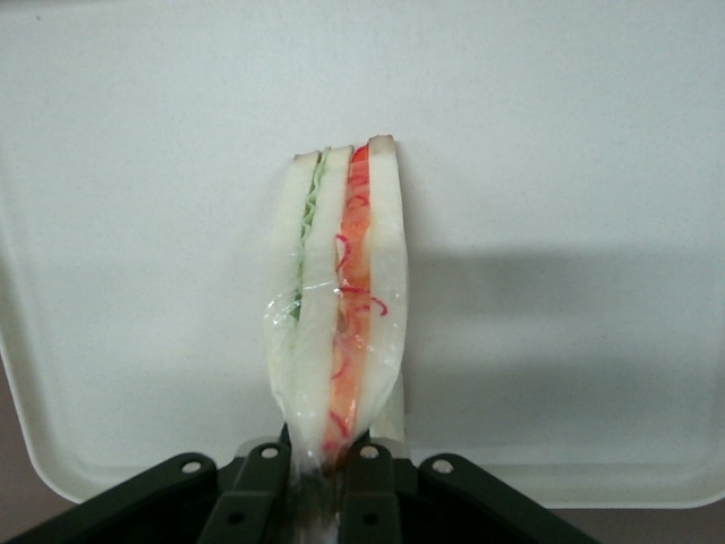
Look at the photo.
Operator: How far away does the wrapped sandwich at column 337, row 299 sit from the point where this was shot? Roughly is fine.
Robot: around 15 centimetres
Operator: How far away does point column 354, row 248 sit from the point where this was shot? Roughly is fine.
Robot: around 16 centimetres
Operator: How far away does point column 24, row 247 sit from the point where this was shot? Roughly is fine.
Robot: around 23 centimetres
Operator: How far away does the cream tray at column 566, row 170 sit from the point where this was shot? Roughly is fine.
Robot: around 20 centimetres
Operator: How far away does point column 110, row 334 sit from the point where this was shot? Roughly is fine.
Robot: around 24 centimetres
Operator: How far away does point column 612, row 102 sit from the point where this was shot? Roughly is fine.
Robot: around 19 centimetres
